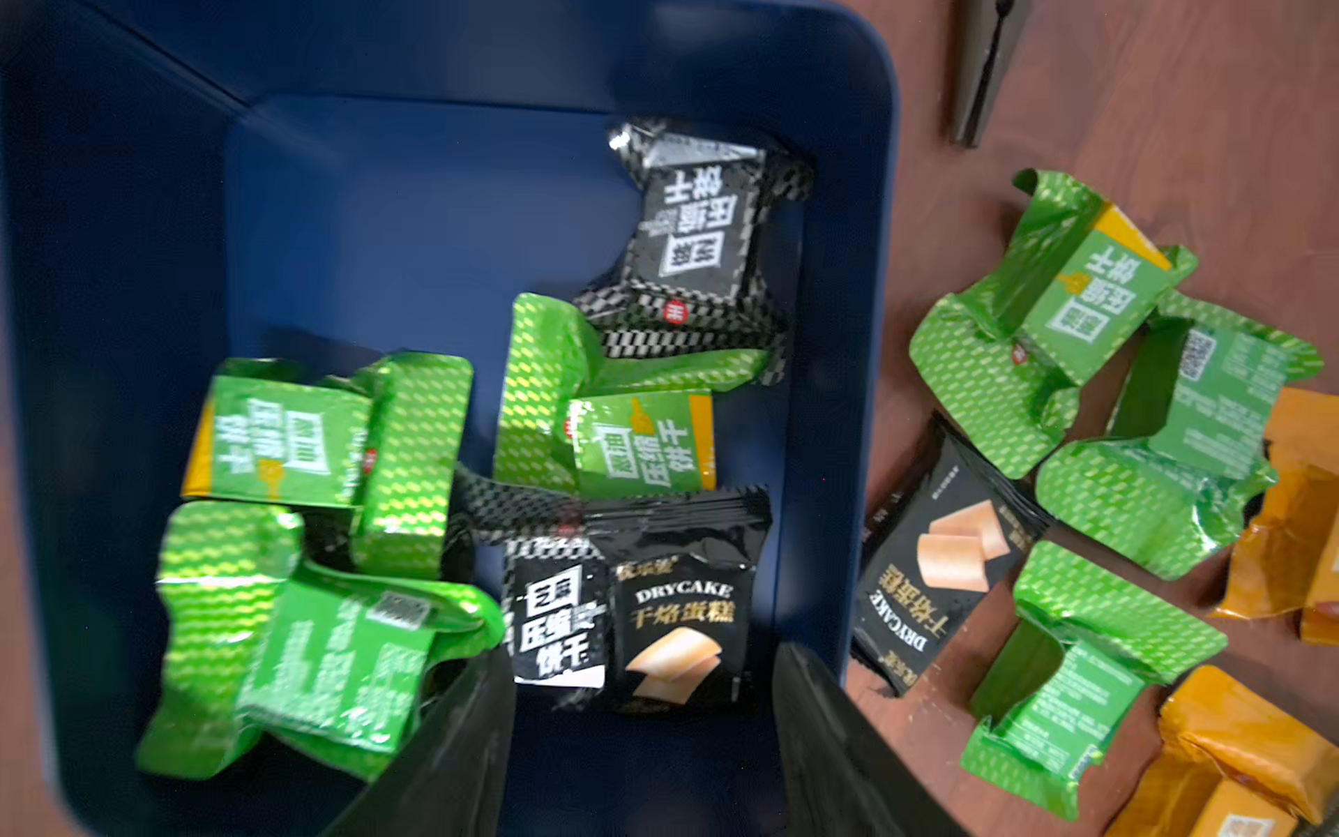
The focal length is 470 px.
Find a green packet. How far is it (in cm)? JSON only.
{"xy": [1099, 640], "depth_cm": 16.2}
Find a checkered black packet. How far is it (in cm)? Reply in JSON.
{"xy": [681, 298], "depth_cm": 13.7}
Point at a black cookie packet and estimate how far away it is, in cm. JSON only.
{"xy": [950, 533], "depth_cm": 15.7}
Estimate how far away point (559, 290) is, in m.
0.152
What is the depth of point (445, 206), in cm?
14.9
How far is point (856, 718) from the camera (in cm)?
7.7
